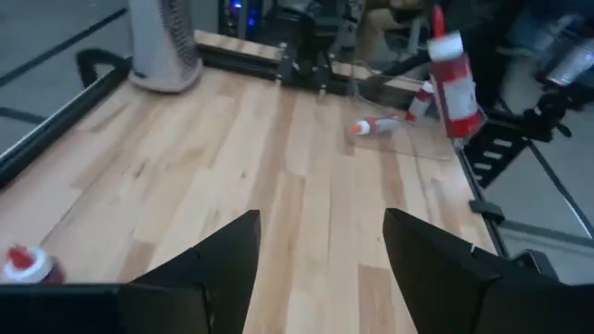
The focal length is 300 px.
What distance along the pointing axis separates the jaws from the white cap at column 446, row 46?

0.199 metres

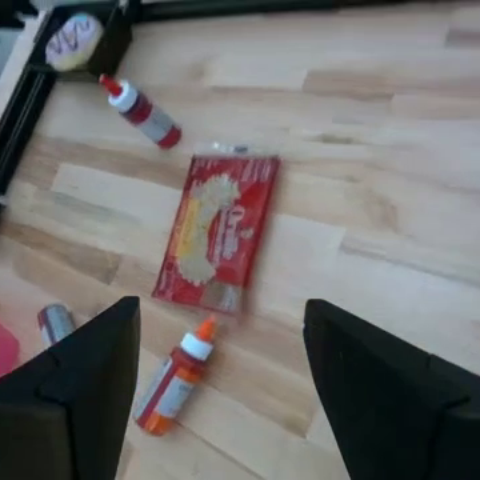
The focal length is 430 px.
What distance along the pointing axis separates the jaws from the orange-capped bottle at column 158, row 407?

0.215 metres

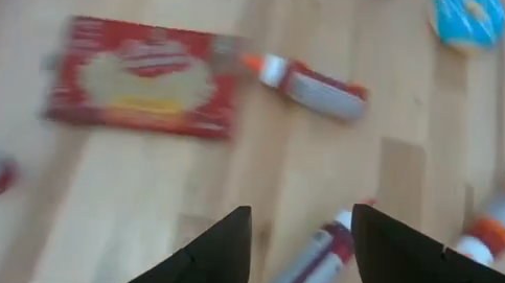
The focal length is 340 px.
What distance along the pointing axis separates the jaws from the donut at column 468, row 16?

0.297 metres

